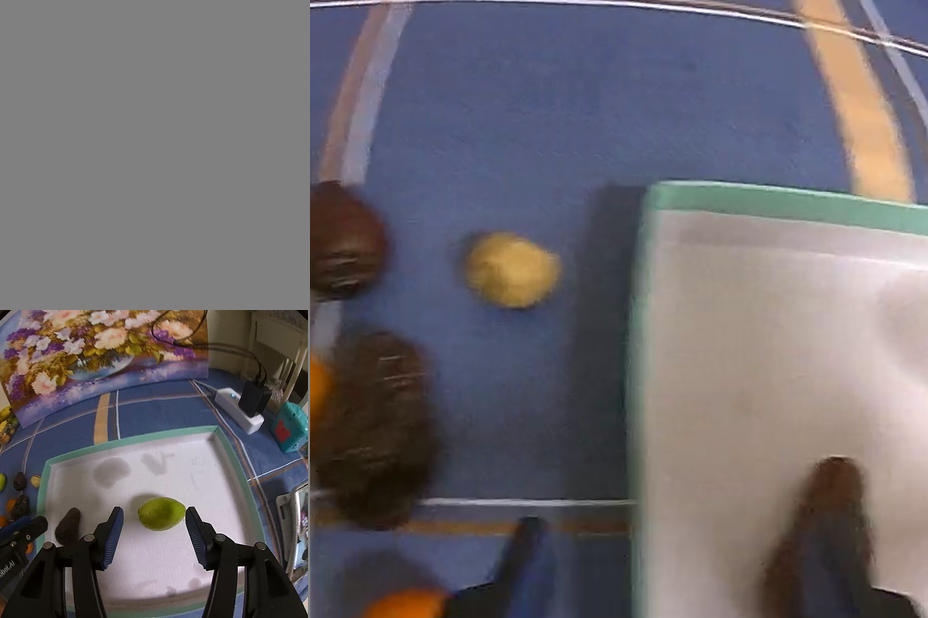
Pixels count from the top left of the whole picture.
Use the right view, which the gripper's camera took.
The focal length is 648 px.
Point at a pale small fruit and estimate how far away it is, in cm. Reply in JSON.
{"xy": [510, 272], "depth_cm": 18.9}
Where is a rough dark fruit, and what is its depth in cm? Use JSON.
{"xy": [375, 428], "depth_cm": 15.6}
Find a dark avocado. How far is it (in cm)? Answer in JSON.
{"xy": [338, 254], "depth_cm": 17.6}
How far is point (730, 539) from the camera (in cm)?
18.6
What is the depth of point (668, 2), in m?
0.273
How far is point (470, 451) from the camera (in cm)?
18.4
